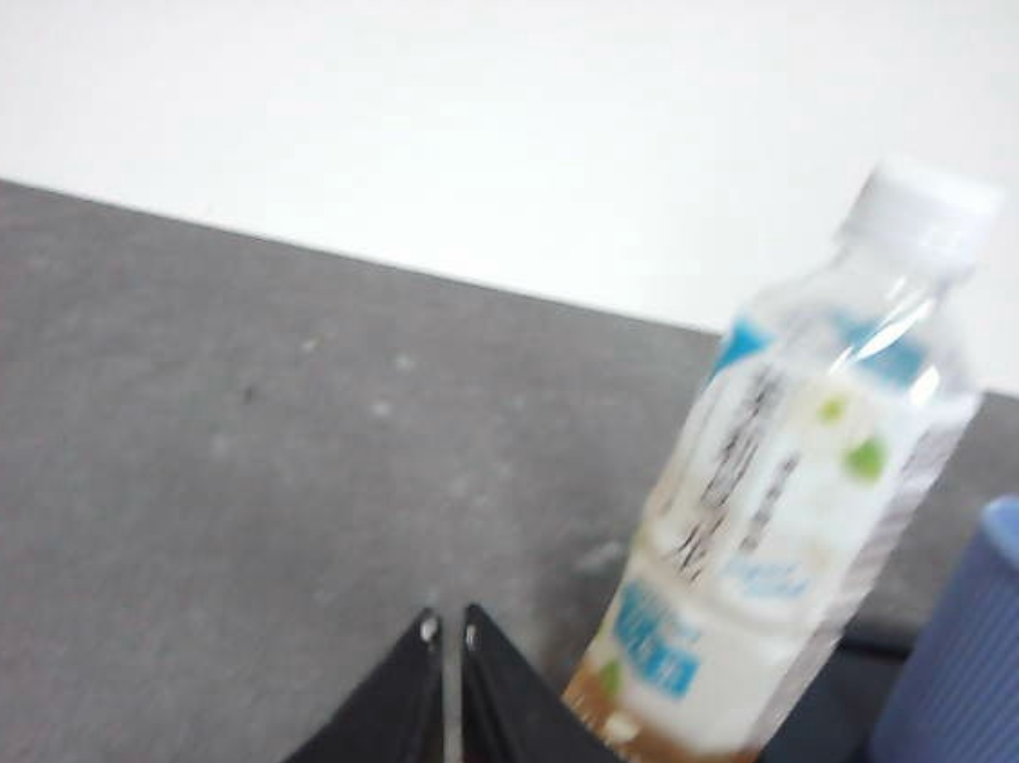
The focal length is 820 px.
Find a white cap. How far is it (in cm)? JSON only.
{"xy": [929, 216], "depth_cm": 18.7}
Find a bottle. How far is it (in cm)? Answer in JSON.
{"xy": [831, 411], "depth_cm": 19.4}
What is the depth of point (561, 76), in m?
0.660
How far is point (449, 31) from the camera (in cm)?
63.8
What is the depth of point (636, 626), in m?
0.243
